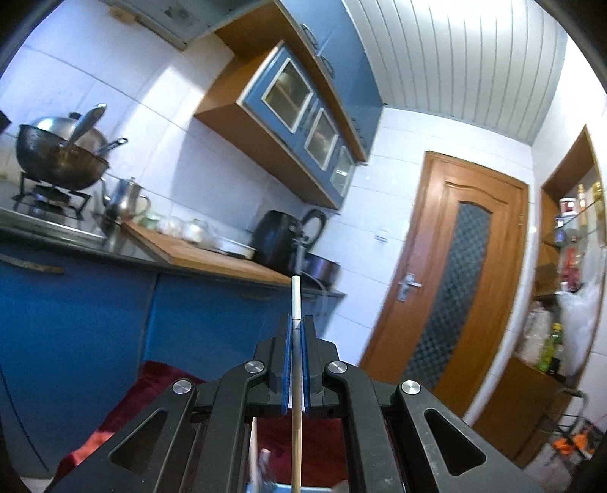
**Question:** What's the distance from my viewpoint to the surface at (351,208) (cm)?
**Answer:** 158.8 centimeters

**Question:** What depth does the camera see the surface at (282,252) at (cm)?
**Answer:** 112.7 centimeters

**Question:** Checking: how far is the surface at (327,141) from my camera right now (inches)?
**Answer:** 46.7 inches

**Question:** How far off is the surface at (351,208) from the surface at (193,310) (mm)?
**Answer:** 1319 millimeters

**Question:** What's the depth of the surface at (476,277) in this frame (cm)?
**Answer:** 113.3 centimeters

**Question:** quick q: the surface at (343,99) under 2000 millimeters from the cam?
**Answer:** yes

